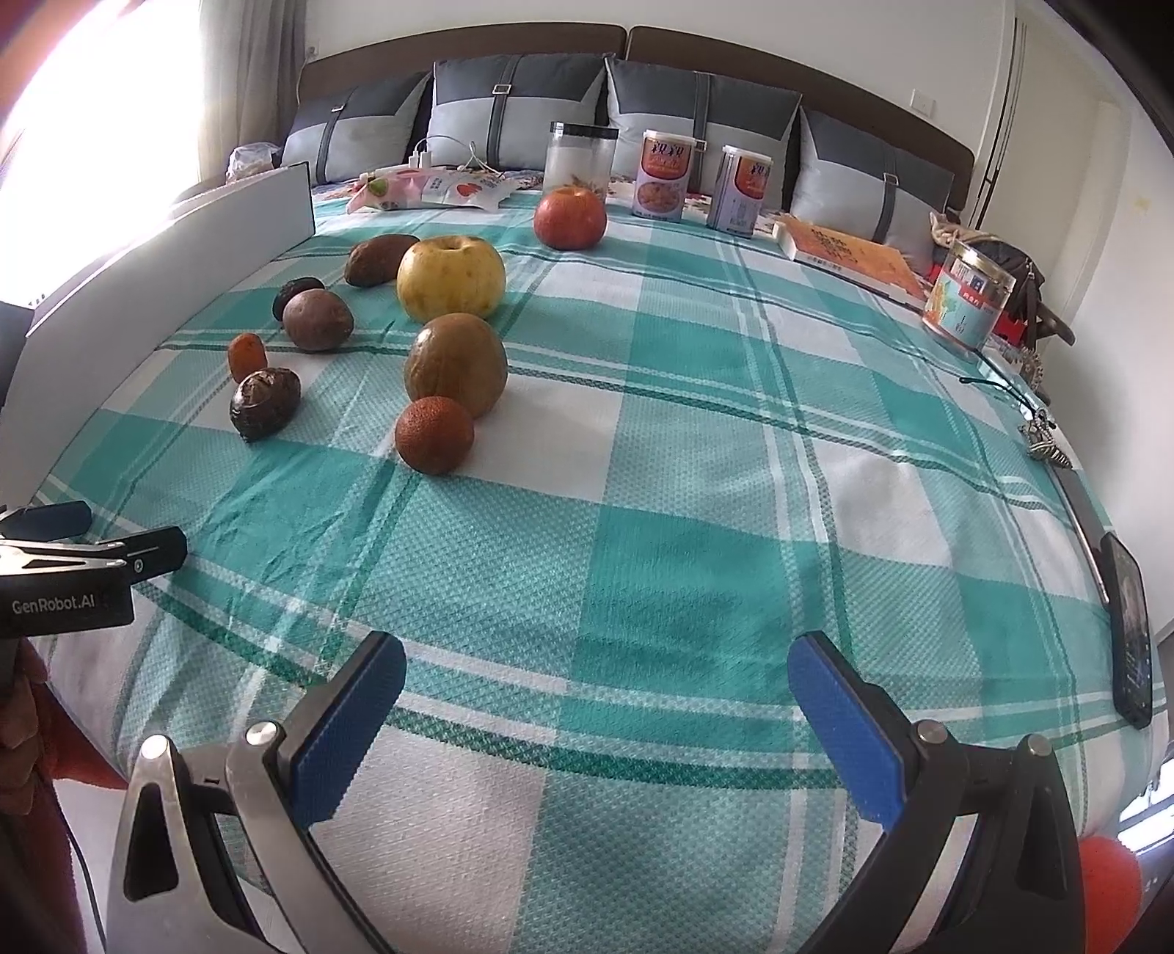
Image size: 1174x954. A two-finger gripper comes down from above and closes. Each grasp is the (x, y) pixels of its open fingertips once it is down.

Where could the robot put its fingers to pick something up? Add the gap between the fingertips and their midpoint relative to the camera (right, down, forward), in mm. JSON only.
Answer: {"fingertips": [[217, 437], [320, 379]], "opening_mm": 65, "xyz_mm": [-168, -50, 184]}

